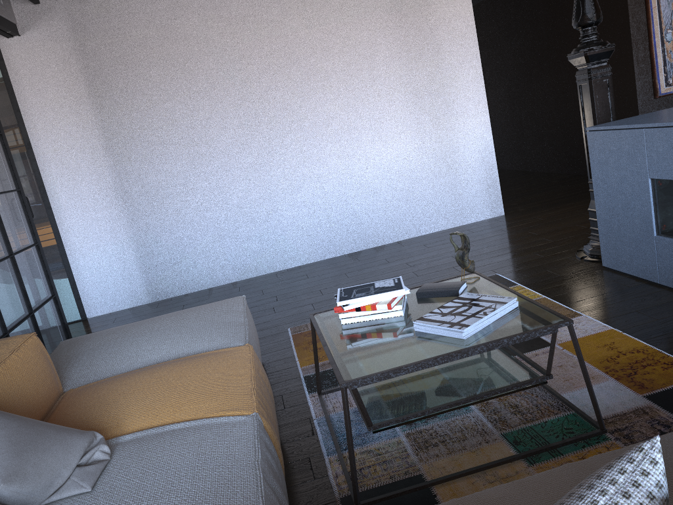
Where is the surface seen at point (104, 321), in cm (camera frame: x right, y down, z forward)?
(-195, 54, 489)

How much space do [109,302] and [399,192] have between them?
278 centimetres

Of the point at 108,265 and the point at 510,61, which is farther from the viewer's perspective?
the point at 510,61

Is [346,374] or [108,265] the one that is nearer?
[346,374]

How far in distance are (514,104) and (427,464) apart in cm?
703

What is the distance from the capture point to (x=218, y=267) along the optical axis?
17.2ft

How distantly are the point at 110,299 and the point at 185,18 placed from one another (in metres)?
2.48

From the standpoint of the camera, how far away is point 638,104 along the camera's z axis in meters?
5.63

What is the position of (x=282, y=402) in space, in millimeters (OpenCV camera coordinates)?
(-247, 663, 2651)

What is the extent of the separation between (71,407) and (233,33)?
3.72 m

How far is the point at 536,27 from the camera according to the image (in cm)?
703

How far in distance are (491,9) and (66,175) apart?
19.8ft

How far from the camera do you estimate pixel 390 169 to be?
17.5 ft

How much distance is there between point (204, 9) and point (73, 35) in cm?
107

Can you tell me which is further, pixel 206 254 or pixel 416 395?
pixel 206 254

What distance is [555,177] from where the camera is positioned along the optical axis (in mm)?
7102

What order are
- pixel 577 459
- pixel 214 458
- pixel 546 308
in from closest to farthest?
pixel 214 458 < pixel 577 459 < pixel 546 308

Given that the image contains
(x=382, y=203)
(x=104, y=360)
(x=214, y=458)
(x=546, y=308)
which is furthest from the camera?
(x=382, y=203)

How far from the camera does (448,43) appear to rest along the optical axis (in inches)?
205

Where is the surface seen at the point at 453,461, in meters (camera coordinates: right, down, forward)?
(0.38, 0.68, 1.92)

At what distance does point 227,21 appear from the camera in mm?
4876

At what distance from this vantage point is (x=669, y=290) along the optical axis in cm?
295

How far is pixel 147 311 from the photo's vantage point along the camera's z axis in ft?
16.1
